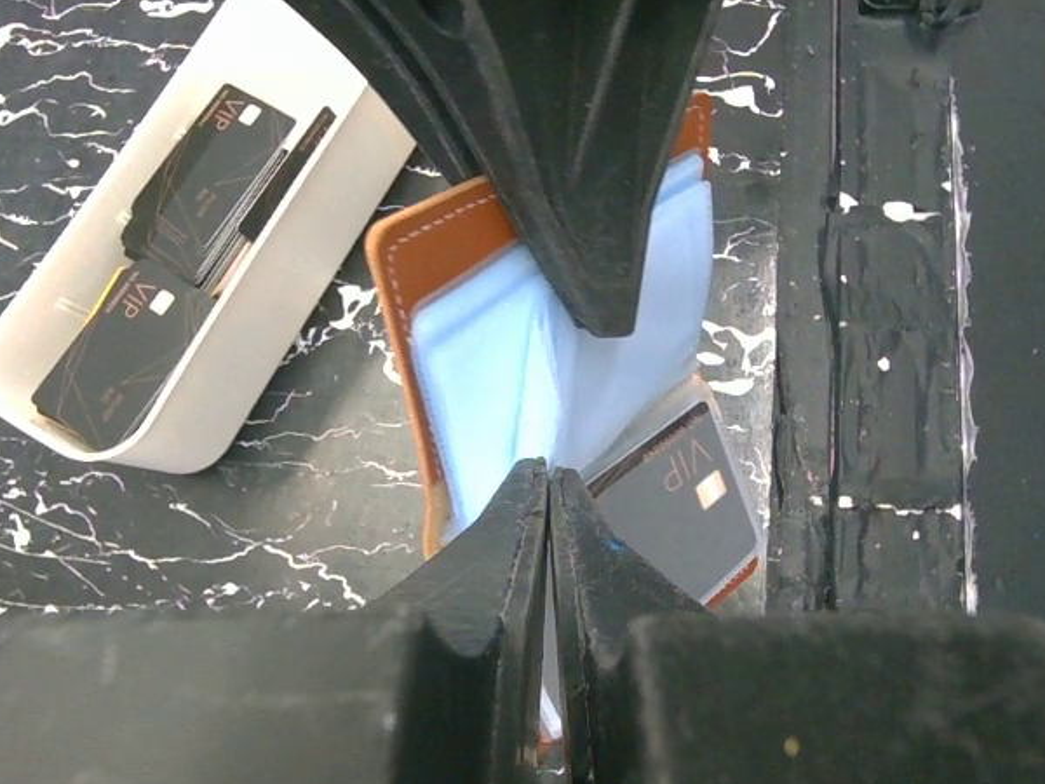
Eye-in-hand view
> Estimate the actual length of the thin credit card at pixel <183, 208>. In inches, please. Reply in plain English.
It measures roughly 4.1 inches.
> What's the depth to the thin credit card at pixel <183, 208>, in inches? Reply in plain English.
15.6 inches, roughly.
